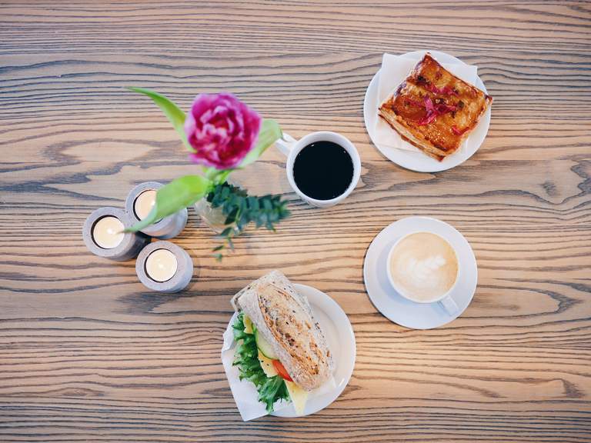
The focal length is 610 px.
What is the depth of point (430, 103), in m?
0.788
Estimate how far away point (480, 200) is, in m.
0.832
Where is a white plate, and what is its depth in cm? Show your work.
Position in the image: (336, 346)
Endpoints: (324, 408), (332, 298)
Size in the image = sqrt((332 - 324)^2 + (408 - 298)^2) = 110 px
Actual size: about 14.1 cm
Depth = focal length * actual size / size in the image = 610 * 14.1 / 110 = 78.2 cm
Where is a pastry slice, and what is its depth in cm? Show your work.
Position in the image: (434, 108)
Endpoints: (382, 103), (482, 114)
Size in the image = sqrt((482 - 382)^2 + (114 - 103)^2) = 101 px
Actual size: about 13.2 cm
Depth = focal length * actual size / size in the image = 610 * 13.2 / 101 = 79.7 cm
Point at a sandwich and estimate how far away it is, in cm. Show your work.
Position in the image: (279, 341)
Endpoints: (259, 278), (302, 414)
Size in the image = sqrt((302 - 259)^2 + (414 - 278)^2) = 143 px
Actual size: about 17.3 cm
Depth = focal length * actual size / size in the image = 610 * 17.3 / 143 = 73.8 cm
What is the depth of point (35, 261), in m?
0.828
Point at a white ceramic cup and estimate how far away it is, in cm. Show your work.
Position in the image: (314, 138)
Endpoints: (279, 138), (356, 184)
Size in the image = sqrt((356 - 279)^2 + (184 - 138)^2) = 90 px
Actual size: about 11.0 cm
Depth = focal length * actual size / size in the image = 610 * 11.0 / 90 = 74.6 cm
